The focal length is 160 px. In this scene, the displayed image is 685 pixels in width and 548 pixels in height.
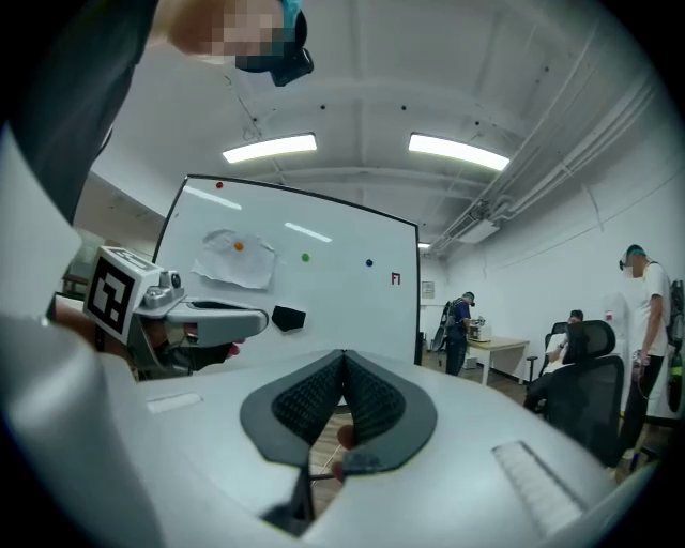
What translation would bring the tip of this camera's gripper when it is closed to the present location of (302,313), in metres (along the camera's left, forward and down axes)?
(0.141, 0.448, 0.098)

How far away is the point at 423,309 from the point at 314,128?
15.657ft

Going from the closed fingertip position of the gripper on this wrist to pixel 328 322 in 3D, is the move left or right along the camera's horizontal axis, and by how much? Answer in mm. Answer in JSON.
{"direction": "left", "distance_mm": 53}

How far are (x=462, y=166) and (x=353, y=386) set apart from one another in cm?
314.4

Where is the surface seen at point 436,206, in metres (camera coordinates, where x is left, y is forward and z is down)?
(-1.910, 2.956, -1.343)

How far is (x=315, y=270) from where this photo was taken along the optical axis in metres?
0.617

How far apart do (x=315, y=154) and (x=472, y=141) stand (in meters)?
2.323

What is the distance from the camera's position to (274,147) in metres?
1.465

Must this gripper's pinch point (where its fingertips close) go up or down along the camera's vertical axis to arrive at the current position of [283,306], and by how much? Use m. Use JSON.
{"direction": "down", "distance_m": 0.077}

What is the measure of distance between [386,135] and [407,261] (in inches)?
86.28

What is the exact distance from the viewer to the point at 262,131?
5.947 feet

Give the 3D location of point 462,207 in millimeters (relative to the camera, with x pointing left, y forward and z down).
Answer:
(-2482, 2801, -1331)

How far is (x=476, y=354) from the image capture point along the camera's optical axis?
2665 millimetres

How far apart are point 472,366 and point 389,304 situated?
12.086 feet

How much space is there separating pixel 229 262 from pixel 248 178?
3071mm

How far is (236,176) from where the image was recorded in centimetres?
250.8

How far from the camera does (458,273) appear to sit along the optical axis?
150.67 inches

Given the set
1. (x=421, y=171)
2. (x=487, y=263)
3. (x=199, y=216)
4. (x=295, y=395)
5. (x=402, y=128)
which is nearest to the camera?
(x=295, y=395)

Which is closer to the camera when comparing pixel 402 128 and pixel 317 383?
pixel 317 383

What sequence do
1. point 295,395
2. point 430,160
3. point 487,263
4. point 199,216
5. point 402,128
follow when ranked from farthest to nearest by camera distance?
point 487,263, point 430,160, point 402,128, point 199,216, point 295,395

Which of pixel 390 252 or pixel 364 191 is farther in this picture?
pixel 364 191

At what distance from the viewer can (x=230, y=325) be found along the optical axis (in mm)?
139

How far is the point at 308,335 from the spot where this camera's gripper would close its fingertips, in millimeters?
507

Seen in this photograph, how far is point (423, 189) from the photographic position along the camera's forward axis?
8.381ft

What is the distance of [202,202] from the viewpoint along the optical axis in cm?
52.2

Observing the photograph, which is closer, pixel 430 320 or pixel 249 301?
pixel 249 301

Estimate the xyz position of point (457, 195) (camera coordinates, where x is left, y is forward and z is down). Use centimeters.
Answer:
(-207.4, 244.0, -138.0)
